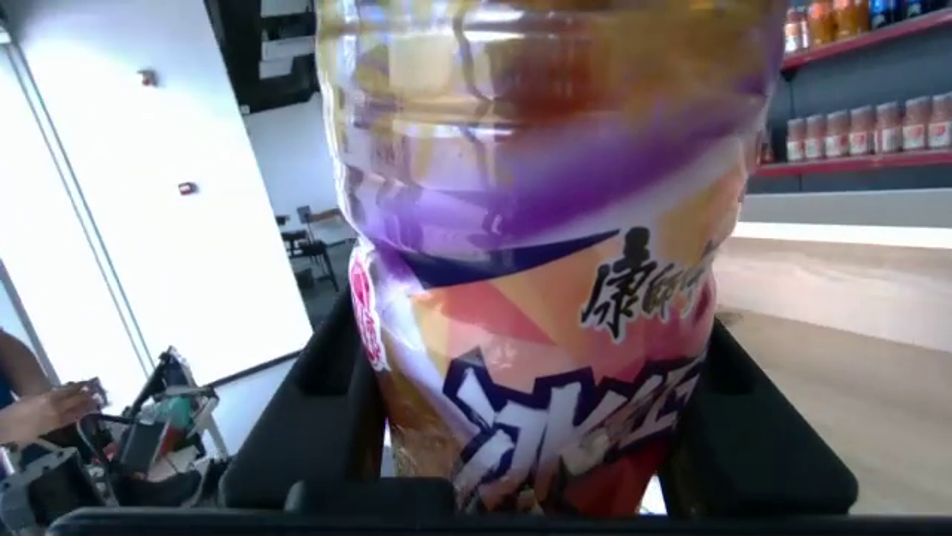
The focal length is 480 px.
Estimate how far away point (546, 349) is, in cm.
6.5
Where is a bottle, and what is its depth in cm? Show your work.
Location: (917, 104)
Endpoints: (913, 150), (918, 96)
Apparent size = √((918 - 913)² + (150 - 96)²) = 54 px
Real size ≈ 17.6 cm
Depth = focal length × real size / apparent size = 480 × 17.6 / 54 = 156.4 cm
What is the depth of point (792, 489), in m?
0.064
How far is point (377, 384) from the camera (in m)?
0.083
